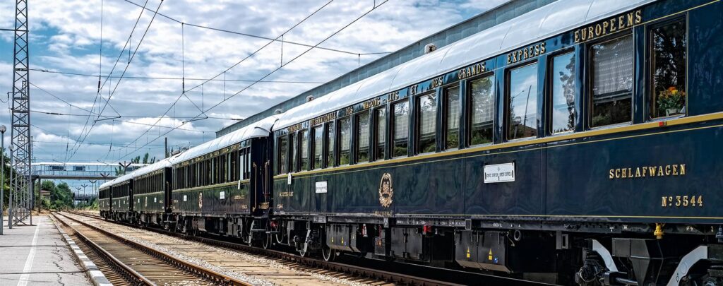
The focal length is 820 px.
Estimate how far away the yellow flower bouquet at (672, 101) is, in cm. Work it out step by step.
Opposite edges: (670, 86), (670, 115)
Actual size ≈ 25.7 cm
Size in the image = 115 - 86 = 29 px
Distance from the camera = focal length × actual size / size in the image = 820 × 25.7 / 29 = 726.7 cm
